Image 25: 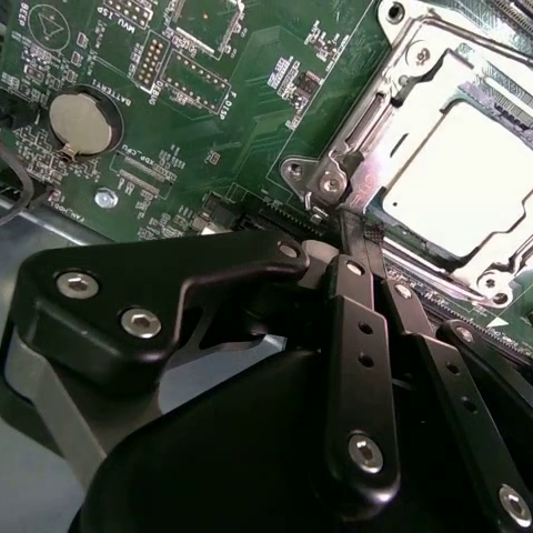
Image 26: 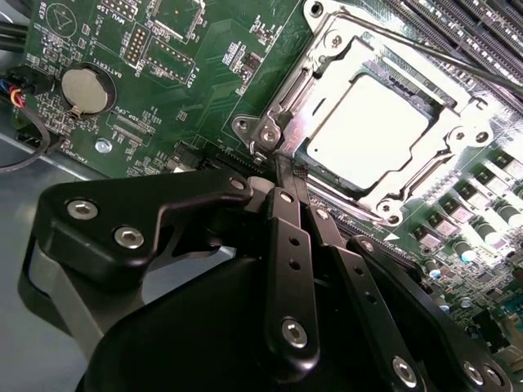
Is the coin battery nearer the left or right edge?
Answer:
left
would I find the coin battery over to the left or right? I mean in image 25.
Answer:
left
